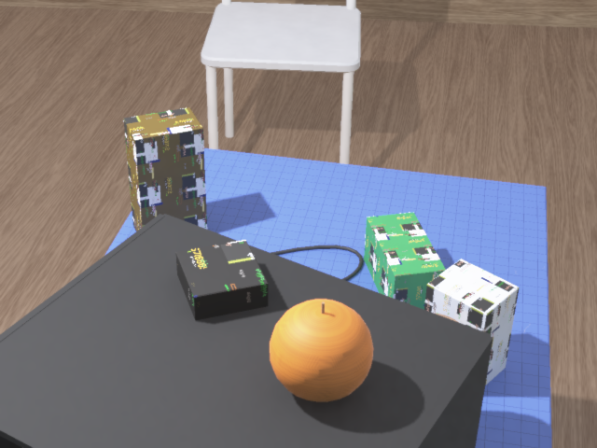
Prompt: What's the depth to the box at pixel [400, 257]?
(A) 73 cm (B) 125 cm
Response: B

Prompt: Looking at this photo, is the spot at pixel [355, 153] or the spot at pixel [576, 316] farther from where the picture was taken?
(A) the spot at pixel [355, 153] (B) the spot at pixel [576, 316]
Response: A

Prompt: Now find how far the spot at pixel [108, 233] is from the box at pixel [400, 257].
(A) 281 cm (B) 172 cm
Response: B

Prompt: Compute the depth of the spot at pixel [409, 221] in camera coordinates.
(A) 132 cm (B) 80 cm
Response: A

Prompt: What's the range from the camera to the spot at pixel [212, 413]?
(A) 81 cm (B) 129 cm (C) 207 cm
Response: A

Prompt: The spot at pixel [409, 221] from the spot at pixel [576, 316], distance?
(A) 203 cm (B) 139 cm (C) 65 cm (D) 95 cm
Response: B

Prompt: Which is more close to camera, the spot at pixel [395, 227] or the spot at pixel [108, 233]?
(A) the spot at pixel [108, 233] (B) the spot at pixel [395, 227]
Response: B

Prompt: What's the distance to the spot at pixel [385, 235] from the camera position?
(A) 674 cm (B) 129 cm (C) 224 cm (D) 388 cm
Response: B

